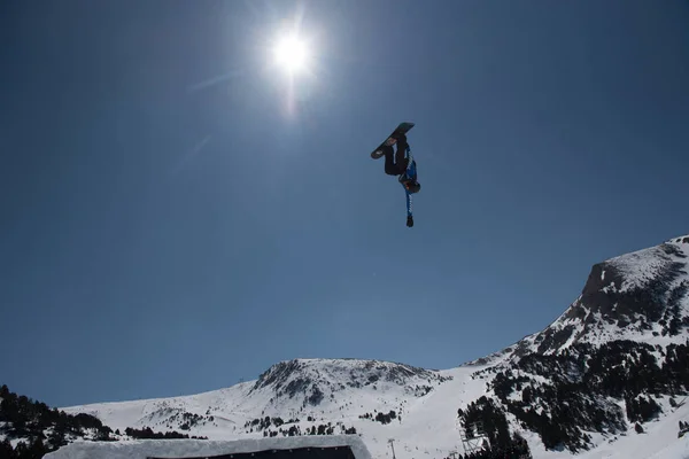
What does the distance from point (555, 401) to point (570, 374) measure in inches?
749

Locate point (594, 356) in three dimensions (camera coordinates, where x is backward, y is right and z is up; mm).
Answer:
(-79250, 52592, -26719)

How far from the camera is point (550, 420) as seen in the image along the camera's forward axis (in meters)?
51.1

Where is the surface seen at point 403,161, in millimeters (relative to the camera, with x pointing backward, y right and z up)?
(-10875, 1709, 1974)

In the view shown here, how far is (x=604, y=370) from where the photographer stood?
69.1 meters

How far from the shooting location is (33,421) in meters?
26.4

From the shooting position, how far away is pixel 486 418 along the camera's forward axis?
5644 cm

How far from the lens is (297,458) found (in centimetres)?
2016

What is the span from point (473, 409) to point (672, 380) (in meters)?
29.3

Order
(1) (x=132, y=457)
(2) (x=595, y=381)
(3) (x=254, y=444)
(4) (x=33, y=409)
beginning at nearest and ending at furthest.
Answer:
(1) (x=132, y=457), (3) (x=254, y=444), (4) (x=33, y=409), (2) (x=595, y=381)

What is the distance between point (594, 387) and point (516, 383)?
1502 centimetres

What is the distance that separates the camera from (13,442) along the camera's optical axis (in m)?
22.9

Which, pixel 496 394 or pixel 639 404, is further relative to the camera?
pixel 496 394

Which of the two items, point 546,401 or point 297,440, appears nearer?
point 297,440

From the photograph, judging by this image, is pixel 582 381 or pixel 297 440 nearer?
pixel 297 440

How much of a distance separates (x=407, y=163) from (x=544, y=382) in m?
76.1

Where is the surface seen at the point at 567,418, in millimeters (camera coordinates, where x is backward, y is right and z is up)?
(-51000, 30266, -25597)

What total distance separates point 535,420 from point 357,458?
4090 cm

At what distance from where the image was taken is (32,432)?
24.9 meters

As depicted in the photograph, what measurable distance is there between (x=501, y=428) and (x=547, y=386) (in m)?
21.0

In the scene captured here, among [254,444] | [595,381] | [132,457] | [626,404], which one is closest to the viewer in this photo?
[132,457]

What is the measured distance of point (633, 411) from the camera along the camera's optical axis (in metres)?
50.6

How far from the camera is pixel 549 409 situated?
56219 millimetres
